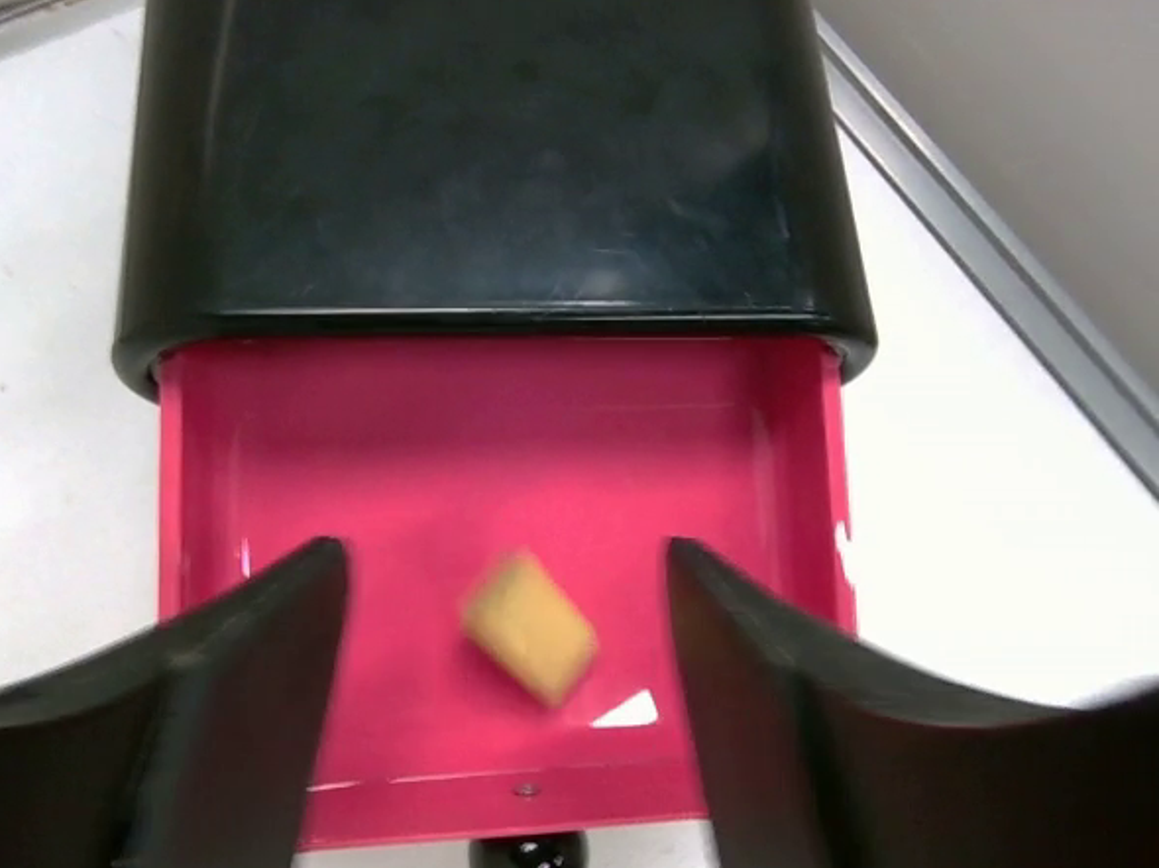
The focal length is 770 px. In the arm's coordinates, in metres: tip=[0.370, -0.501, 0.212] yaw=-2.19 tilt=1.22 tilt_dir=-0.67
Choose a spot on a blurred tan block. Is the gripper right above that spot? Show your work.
Blurred tan block: pixel (531, 627)
Going straight down, the gripper lands at: (485, 601)
Gap right in the picture ≈ 0.012 m
Gap up in the picture ≈ -0.006 m
Picture right, in the arm's axes = (cos(yaw), sin(yaw)) = (cos(-2.19), sin(-2.19)) = (-0.580, -0.814)
Picture up, in the arm's axes = (-sin(yaw), cos(yaw)) = (0.814, -0.580)
Move = gap right * picture right + gap up * picture up = 0.012 * (-0.580, -0.814) + (-0.006) * (0.814, -0.580) = (-0.012, -0.006) m
New position = tip + move = (0.370, -0.501) + (-0.012, -0.006) = (0.358, -0.507) m
Distance to move = sqrt((-0.012)^2 + (-0.006)^2) = 0.013 m
Lined up (within 0.02 m)? 0.013 < 0.02, so yes
